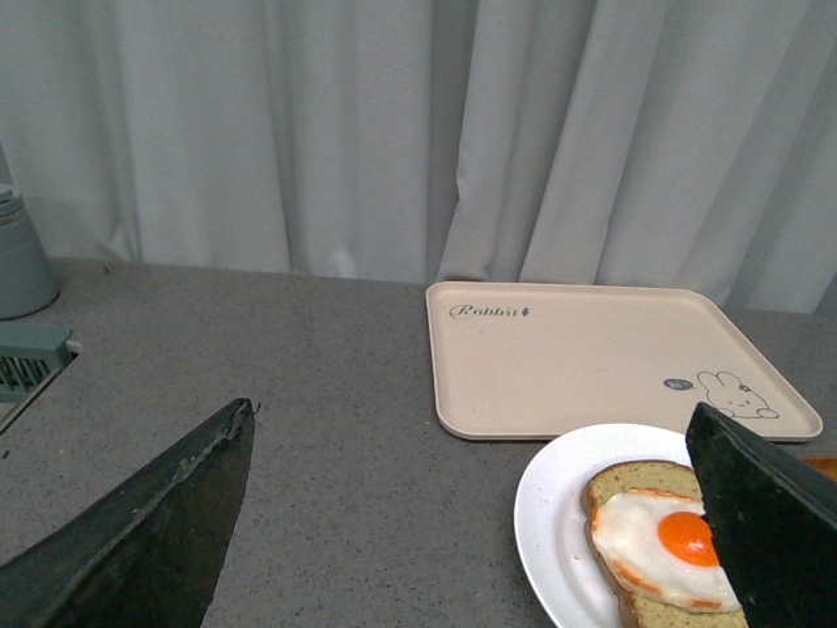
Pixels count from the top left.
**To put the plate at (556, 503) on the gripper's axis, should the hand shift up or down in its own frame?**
down

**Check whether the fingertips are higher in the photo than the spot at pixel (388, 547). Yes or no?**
yes

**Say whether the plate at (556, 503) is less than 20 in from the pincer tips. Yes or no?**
yes

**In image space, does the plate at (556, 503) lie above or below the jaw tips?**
below

